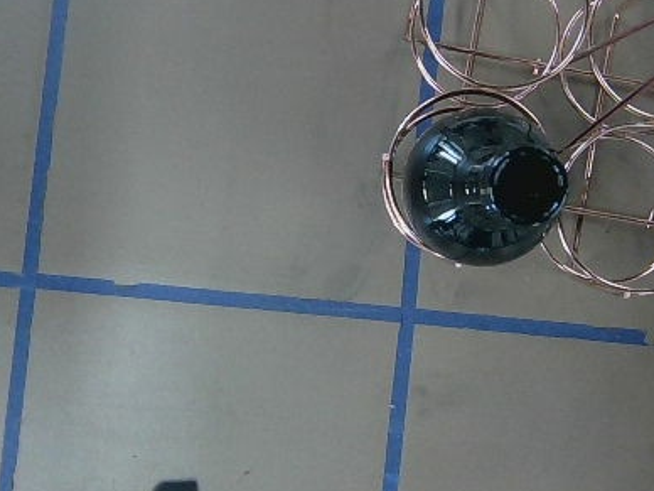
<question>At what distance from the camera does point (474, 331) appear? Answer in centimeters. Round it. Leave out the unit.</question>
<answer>50</answer>
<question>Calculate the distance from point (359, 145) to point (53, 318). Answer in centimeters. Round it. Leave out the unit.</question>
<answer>23</answer>
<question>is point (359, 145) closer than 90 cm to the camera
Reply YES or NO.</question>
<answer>YES</answer>
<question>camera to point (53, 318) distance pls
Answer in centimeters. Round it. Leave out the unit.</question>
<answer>52</answer>
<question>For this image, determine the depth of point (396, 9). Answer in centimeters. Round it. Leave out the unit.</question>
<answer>50</answer>
